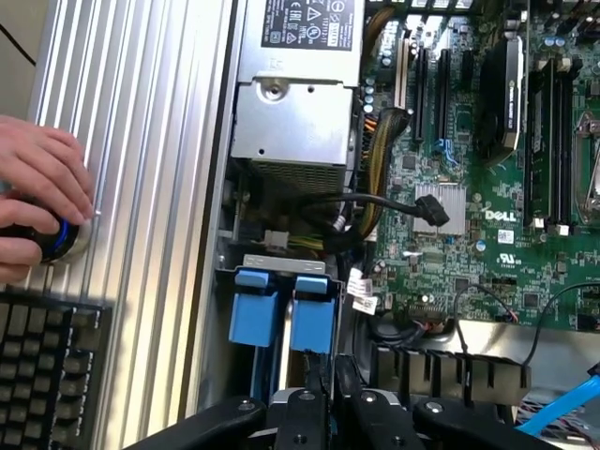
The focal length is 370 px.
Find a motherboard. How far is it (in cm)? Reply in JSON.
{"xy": [519, 236], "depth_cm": 32.3}
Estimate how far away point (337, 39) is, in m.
0.202
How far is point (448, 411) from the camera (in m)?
0.091
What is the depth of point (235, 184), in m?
0.215
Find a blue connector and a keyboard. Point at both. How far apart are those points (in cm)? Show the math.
Blue connector: at (313, 316), depth ≈ 19.5 cm
Keyboard: at (52, 339), depth ≈ 33.0 cm
Gap across the image ≈ 23.6 cm
Depth gap = 33.0 - 19.5 = 13.5 cm
Total distance = √(gap across the image² + depth gap²) = √(23.6² + 13.5²) = 27.2 cm
